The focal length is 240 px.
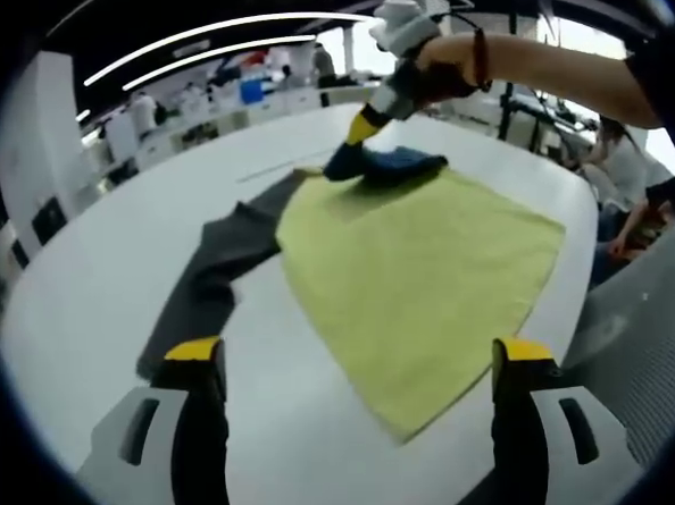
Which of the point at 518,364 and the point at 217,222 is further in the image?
the point at 217,222

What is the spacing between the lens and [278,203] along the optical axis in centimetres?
35.8

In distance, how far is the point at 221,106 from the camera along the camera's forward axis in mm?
1822

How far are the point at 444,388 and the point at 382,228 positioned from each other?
19.8 centimetres

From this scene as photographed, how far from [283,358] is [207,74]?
6177 mm

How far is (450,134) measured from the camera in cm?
60.6

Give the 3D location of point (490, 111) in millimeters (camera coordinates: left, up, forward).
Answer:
(-1335, 1245, 1552)

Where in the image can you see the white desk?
[98,280]

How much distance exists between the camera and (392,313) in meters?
0.204

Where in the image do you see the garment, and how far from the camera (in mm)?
(406, 280), 229 mm

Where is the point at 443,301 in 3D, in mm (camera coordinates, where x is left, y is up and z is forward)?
(-98, -46, 206)

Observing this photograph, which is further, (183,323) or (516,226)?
(516,226)

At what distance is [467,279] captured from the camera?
0.220 m

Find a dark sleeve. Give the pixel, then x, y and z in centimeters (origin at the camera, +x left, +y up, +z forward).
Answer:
(211,274), at (13.8, -2.5, 23.9)

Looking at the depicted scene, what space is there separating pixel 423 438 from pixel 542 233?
31.0cm

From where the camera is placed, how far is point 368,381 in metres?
0.162

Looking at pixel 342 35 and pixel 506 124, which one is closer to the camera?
pixel 506 124

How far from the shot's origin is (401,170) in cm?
36.9

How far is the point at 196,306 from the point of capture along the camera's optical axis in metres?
0.228

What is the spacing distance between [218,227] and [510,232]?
0.408 metres
